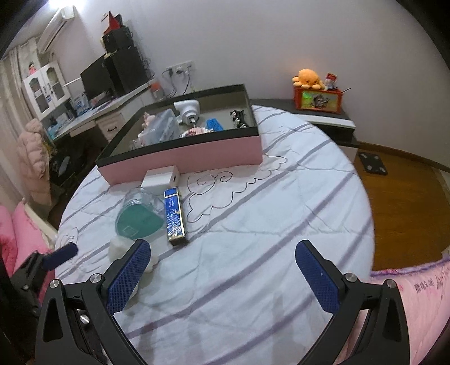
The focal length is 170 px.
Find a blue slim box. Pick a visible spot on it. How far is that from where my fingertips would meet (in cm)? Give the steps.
Where the fingertips would meet: at (223, 240), depth ≈ 12.9 cm
Blue slim box: at (174, 216), depth ≈ 19.3 cm
Ahead = object depth − fingertip depth = 19.3 − 12.9 = 6.4 cm
Right of the fingertips ≈ -5.5 cm
Down from the fingertips ≈ -0.9 cm
Straight-line distance = √(ahead² + right² + down²) = √(6.4² + (-5.5)² + (-0.9)²) = 8.5 cm
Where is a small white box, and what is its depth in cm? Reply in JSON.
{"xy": [161, 179], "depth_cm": 23.1}
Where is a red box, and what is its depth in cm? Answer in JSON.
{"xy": [317, 95], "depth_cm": 84.9}
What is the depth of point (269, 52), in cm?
87.9
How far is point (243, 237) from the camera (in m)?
0.171
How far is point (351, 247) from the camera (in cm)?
13.4
